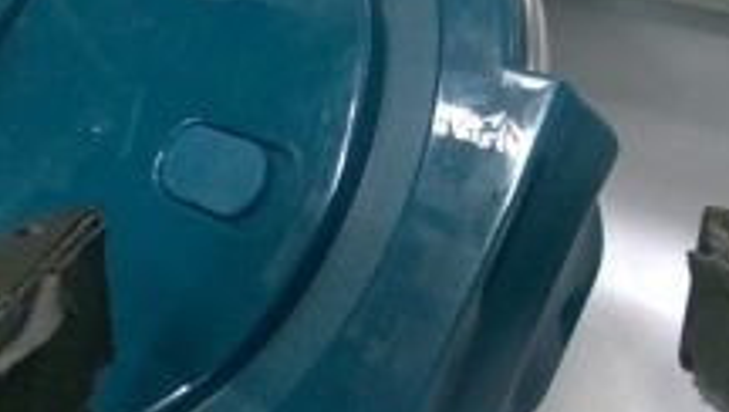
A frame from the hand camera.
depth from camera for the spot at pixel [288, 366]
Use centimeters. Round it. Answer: 9 cm
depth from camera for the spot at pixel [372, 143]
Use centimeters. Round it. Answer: 10 cm
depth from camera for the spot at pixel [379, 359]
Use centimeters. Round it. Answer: 9 cm
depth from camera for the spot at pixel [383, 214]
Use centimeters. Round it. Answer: 9 cm
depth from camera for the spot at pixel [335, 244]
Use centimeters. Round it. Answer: 10 cm
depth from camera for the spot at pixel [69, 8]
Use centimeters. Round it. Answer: 15 cm
